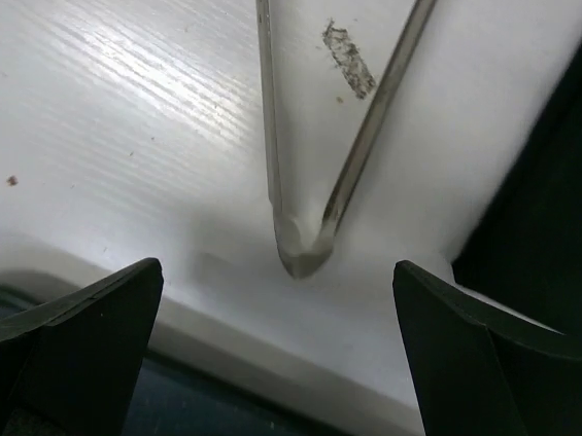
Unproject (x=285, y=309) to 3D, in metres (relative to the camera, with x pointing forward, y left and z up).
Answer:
(0.180, 0.002, -0.040)

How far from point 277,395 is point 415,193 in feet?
0.365

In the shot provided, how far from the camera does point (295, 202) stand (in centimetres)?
16.9

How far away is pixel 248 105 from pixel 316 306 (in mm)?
91

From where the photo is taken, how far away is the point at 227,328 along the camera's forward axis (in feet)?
0.593

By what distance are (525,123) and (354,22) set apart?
82 mm

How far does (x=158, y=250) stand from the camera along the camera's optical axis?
172 millimetres

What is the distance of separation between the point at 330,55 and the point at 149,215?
98mm

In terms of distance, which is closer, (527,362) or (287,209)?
(527,362)

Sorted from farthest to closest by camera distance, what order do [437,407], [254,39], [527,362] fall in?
[254,39] → [437,407] → [527,362]

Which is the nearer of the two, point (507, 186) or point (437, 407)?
point (437, 407)

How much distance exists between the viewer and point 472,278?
170 mm

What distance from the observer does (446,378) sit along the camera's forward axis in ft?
0.324

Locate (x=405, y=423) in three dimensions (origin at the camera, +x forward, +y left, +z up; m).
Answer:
(0.194, -0.055, -0.099)

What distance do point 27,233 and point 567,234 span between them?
0.224m

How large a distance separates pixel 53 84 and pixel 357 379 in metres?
0.181

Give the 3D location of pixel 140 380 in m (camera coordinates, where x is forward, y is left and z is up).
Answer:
(0.185, 0.069, -0.075)

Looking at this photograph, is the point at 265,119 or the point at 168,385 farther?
the point at 168,385

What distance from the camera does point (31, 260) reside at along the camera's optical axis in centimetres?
17.2

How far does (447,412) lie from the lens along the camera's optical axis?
0.098m

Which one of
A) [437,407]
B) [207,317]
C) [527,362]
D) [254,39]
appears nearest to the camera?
[527,362]

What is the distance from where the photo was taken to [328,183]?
168 millimetres

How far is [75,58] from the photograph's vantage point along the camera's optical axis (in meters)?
0.155
